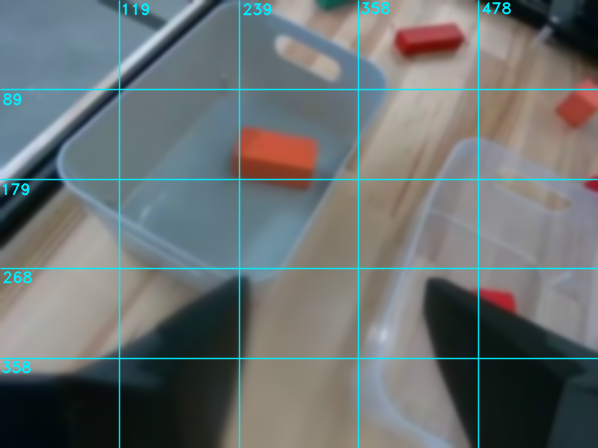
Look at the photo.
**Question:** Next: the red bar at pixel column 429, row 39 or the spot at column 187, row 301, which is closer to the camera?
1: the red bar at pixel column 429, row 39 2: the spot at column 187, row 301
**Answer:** 2: the spot at column 187, row 301

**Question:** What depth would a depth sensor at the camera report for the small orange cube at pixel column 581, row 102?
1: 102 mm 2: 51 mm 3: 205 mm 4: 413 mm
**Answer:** 4: 413 mm

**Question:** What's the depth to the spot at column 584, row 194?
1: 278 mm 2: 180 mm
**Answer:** 1: 278 mm

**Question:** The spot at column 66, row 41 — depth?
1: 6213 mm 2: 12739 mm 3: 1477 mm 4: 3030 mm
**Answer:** 3: 1477 mm

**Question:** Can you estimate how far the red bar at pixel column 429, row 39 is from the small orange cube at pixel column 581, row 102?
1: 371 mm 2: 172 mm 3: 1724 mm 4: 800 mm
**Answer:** 2: 172 mm

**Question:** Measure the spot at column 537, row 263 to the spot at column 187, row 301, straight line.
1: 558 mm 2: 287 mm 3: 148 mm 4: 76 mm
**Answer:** 2: 287 mm

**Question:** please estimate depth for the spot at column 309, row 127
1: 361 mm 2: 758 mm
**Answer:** 1: 361 mm

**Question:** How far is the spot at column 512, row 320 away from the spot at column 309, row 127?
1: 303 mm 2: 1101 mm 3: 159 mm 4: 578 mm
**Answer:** 1: 303 mm

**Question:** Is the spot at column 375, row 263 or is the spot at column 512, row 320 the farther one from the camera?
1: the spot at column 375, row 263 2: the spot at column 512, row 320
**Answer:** 1: the spot at column 375, row 263

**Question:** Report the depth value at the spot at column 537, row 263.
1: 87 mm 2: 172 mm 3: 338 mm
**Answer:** 3: 338 mm

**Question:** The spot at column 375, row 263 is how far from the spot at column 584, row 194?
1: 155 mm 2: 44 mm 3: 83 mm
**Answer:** 1: 155 mm

